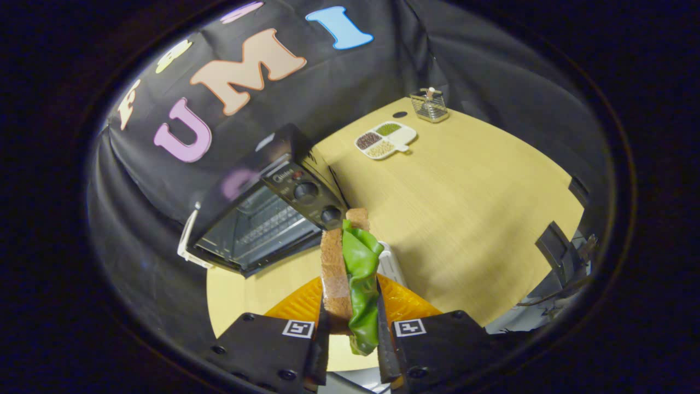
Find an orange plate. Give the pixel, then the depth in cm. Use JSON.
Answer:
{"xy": [407, 303], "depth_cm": 8.7}

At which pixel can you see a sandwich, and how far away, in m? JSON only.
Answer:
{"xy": [350, 268], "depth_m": 0.106}

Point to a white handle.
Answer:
[183,244]

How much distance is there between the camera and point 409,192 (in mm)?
342

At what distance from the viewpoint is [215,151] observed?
533 millimetres

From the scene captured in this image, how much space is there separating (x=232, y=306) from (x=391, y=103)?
101.5 cm

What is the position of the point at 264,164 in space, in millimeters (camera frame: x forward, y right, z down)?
(245, -137, -70)

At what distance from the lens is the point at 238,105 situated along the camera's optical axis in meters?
0.436

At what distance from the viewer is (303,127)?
1.969 ft

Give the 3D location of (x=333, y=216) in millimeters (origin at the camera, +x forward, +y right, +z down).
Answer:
(297, -34, 23)

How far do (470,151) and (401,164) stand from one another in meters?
0.172

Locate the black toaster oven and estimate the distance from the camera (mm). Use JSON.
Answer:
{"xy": [262, 213], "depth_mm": 452}

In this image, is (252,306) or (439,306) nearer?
(439,306)

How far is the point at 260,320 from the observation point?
0.192ft

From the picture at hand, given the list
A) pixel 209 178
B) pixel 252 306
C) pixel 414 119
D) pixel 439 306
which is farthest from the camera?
pixel 209 178

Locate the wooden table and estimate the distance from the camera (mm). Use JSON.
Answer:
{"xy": [465, 208], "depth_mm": 263}

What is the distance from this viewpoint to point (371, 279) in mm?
102

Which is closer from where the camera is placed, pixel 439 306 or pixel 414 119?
pixel 439 306

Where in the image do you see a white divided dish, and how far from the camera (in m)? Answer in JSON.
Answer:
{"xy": [386, 139], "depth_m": 0.460}

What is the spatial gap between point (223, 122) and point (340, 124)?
0.464 metres

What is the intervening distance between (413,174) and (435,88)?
0.650 m

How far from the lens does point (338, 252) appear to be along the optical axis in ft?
0.367

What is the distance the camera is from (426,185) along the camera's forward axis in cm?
33.2
